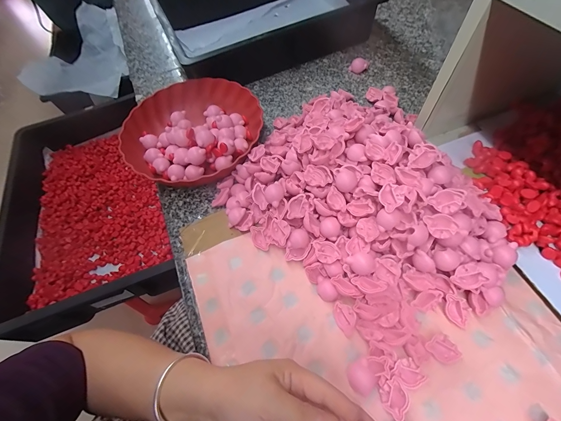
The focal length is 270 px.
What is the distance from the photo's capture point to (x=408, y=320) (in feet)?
1.049

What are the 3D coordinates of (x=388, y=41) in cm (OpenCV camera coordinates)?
(24.4, -38.1, 60.8)

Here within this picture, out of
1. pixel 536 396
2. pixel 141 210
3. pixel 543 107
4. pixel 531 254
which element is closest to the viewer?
pixel 536 396

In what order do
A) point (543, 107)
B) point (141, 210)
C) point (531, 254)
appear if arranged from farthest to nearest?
point (141, 210)
point (543, 107)
point (531, 254)

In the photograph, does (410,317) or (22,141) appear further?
(22,141)

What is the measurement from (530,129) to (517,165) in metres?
0.094

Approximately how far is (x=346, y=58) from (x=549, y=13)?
1.332 ft

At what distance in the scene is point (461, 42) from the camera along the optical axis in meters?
0.311

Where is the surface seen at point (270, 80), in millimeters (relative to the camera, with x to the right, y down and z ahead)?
(-22, -279, 577)

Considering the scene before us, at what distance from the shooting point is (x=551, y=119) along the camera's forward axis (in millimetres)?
422

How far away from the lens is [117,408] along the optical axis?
268 millimetres

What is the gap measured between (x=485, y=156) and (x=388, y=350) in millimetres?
320

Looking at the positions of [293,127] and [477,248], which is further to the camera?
[293,127]

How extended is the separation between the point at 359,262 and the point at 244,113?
34.8cm

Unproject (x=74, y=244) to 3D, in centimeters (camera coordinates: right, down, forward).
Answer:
(-51.3, 8.5, 67.1)

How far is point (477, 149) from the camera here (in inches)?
16.24

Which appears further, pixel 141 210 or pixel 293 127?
pixel 141 210

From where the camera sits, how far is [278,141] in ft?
1.416

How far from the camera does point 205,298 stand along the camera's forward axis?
1.166ft

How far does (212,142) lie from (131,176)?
45.5 cm

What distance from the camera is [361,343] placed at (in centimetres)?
31.4

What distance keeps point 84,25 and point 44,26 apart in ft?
0.793

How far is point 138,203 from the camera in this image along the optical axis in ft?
2.374
